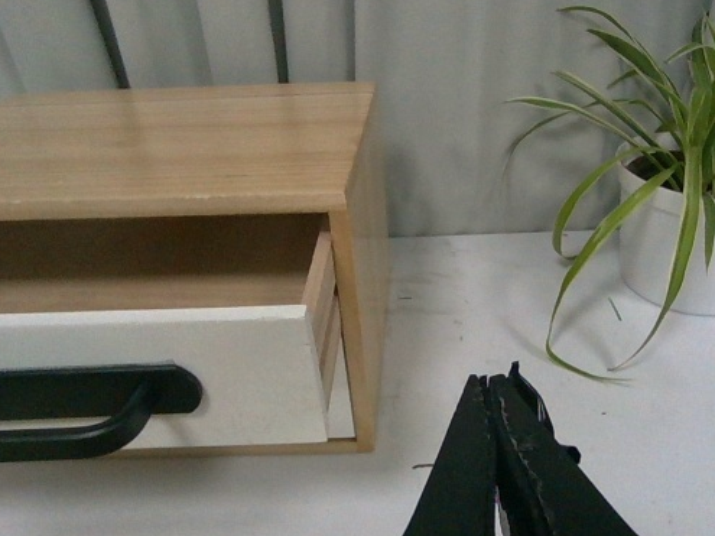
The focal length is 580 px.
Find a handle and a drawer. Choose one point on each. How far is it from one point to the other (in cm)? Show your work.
Handle: pixel (62, 409), depth ≈ 26.3 cm
Drawer: pixel (230, 359), depth ≈ 25.3 cm
Gap across the image ≈ 8.5 cm
Depth gap = 26.3 - 25.3 = 1.0 cm
Total distance = √(gap across the image² + depth gap²) = √(8.5² + 1.0²) = 8.6 cm
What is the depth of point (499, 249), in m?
0.695
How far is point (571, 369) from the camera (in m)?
0.505
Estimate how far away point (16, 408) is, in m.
0.262
